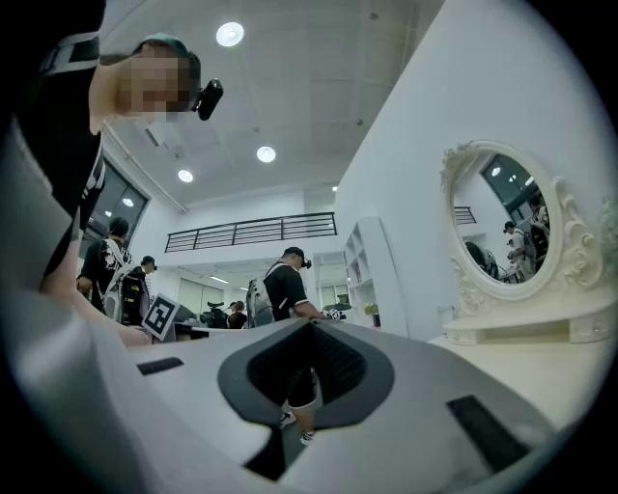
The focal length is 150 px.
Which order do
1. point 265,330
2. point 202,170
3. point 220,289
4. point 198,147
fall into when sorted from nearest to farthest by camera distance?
point 265,330 < point 198,147 < point 202,170 < point 220,289

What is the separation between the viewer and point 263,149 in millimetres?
4010

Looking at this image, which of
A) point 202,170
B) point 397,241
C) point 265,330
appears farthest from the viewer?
point 202,170

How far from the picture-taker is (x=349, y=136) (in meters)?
4.199

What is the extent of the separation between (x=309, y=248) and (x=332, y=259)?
829 millimetres

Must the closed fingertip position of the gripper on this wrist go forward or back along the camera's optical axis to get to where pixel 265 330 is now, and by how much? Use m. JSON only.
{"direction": "back", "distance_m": 0.025}

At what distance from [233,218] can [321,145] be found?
390.3 centimetres

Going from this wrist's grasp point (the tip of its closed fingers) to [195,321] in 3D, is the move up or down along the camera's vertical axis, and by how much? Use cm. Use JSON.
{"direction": "down", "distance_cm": 8.6}

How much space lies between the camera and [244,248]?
12.918 ft

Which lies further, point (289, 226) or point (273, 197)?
point (273, 197)

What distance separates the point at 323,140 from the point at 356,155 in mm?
3078

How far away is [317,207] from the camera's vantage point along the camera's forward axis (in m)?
4.863

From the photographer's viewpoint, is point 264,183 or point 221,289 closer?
point 264,183

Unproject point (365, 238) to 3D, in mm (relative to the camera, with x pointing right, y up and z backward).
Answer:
(581, 40, -1451)

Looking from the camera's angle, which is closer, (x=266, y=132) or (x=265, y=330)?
(x=265, y=330)

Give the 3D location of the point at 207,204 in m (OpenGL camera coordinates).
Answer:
(-4.013, 1.518, -4.927)

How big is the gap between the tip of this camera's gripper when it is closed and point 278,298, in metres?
1.108

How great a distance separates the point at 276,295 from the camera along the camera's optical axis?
1116mm

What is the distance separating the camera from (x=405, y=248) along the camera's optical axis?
1.121 m

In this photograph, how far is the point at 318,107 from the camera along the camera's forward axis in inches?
131.95

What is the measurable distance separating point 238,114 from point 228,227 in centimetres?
346.2

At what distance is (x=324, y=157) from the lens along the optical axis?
15.834ft

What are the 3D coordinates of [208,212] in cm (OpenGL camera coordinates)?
(-382.1, 113.1, -478.6)

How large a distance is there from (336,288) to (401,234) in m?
4.112

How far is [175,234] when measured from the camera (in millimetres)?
4246

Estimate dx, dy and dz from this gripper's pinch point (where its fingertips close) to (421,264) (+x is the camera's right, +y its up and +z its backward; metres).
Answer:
(0.836, -0.111, -0.809)

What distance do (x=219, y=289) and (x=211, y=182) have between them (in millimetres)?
4639
